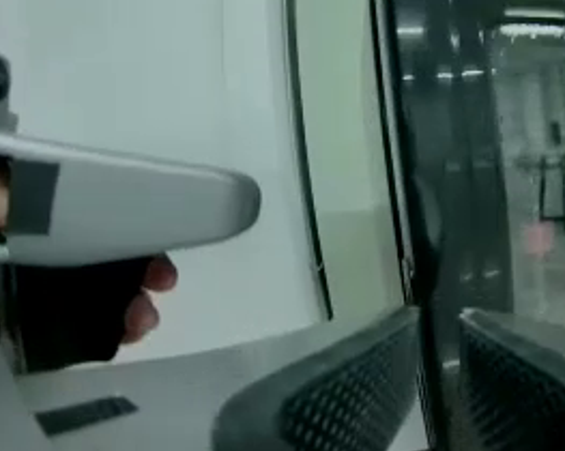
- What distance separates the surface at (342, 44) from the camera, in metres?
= 0.731
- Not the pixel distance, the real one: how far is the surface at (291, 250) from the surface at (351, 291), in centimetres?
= 23.3
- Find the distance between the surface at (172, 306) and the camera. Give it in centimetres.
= 82.2
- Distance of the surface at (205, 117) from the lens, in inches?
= 27.8
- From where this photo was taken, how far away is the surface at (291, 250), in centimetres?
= 74.3
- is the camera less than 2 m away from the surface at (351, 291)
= Yes.
